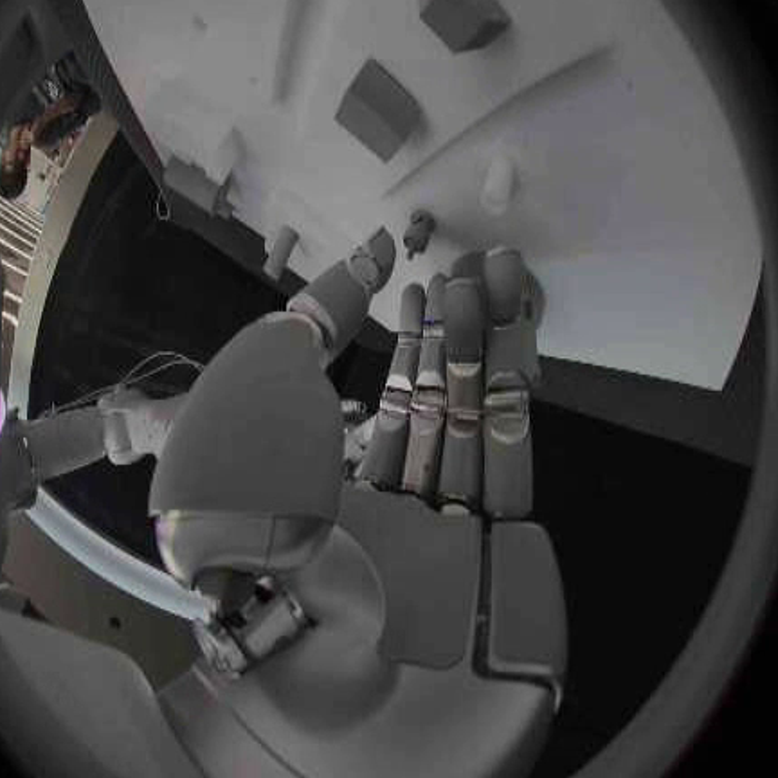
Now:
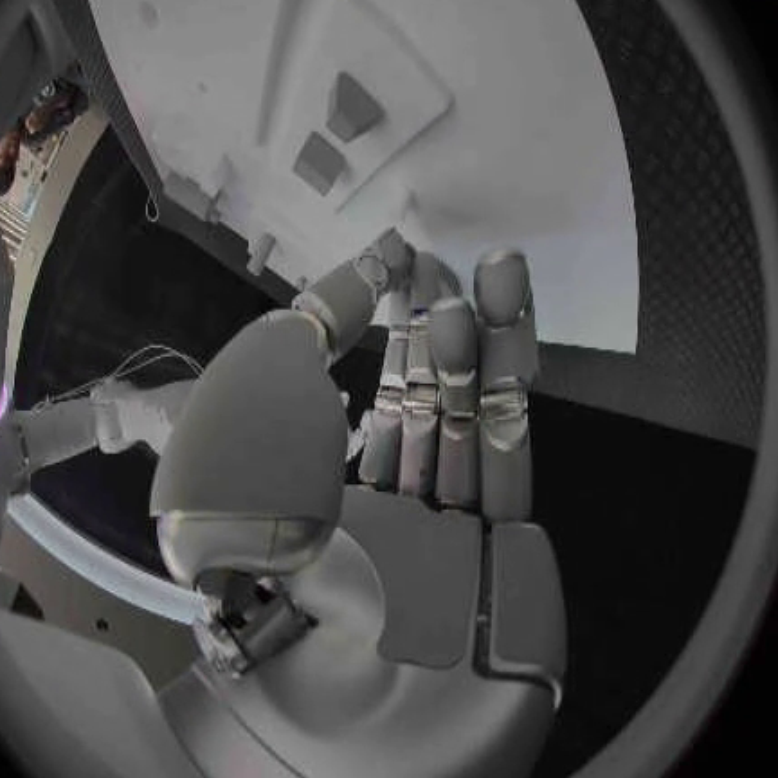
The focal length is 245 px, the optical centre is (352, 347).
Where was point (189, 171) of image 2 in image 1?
[193, 153]
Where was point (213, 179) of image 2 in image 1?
[220, 160]
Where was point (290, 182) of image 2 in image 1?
[322, 154]
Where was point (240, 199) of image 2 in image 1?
[254, 184]
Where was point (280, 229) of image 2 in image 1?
[304, 223]
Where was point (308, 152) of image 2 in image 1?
[362, 91]
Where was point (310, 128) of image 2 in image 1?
[363, 57]
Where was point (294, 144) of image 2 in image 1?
[334, 88]
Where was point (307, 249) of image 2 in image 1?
[337, 247]
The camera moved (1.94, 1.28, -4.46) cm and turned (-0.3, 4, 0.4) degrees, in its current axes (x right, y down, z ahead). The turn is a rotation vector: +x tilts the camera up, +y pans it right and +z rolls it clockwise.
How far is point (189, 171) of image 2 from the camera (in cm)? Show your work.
Same point in image 1: (193, 153)
Lens distortion: too large to triangulate
Depth ≈ 18.2 cm
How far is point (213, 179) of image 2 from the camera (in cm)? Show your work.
Same point in image 1: (220, 160)
Lens distortion: too large to triangulate
Depth ≈ 17.1 cm
